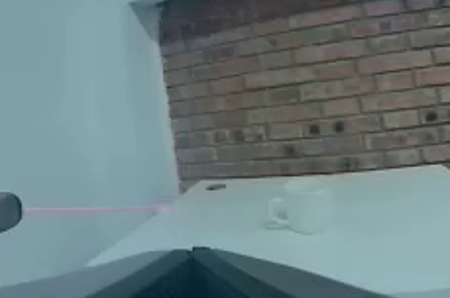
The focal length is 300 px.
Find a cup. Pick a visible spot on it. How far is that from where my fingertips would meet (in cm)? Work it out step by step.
Where the fingertips would meet: pixel (177, 253), depth ~ 10.7 cm
Cup: pixel (305, 206), depth ~ 53.9 cm
Ahead = object depth - fingertip depth = 53.9 - 10.7 = 43.2 cm
Right of the fingertips ~ 21.9 cm
Down from the fingertips ~ 12.6 cm
Distance = sqrt(ahead**2 + right**2 + down**2) = sqrt(43.2**2 + 21.9**2 + 12.6**2) = 50.0 cm
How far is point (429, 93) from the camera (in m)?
0.771
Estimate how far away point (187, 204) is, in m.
0.854
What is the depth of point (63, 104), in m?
0.871
